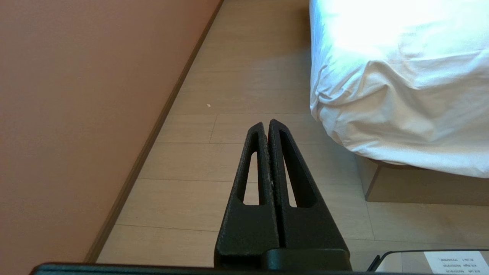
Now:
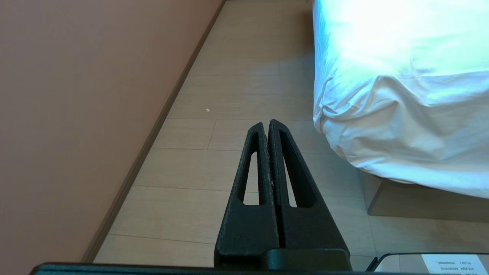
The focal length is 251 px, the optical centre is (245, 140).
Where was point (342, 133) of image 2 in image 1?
[337, 118]
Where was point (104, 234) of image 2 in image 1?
[112, 224]
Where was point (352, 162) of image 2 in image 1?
[347, 146]
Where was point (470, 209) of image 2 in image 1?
[462, 192]
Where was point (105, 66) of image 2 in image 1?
[109, 62]
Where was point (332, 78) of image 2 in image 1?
[326, 66]
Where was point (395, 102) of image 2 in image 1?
[386, 86]
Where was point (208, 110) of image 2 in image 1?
[208, 105]
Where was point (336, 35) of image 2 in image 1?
[330, 25]
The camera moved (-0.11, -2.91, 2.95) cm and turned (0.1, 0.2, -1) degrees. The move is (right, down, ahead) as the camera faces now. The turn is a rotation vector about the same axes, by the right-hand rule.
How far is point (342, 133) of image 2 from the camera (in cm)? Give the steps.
Same point in image 1: (337, 118)
Lens distortion: small
With the camera's turn undone = (337, 118) rotated by (-0.1, -0.2, 1) degrees = (336, 120)
Disparity in y = 120 − 133 = -13 px
Pixels from centre = 120 − 140 = -20 px
Depth = (focal length × move down − pixels from centre × move ahead) / disparity = (251 × (-2.91) − (-20) × 2.95) / (-13) = (-730.41 − (-59)) / (-13) = -671.41 / (-13) = 51.6 cm
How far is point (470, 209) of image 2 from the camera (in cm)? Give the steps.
Same point in image 1: (462, 192)
Lens distortion: small
With the camera's turn undone = (462, 192) rotated by (-0.1, -0.2, 1) degrees = (460, 196)
Disparity in y = 196 − 209 = -13 px
Pixels from centre = 196 − 140 = 56 px
Depth = (focal length × move down − pixels from centre × move ahead) / disparity = (251 × (-2.91) − 56 × 2.95) / (-13) = (-730.41 − 165.2) / (-13) = -895.61 / (-13) = 68.9 cm
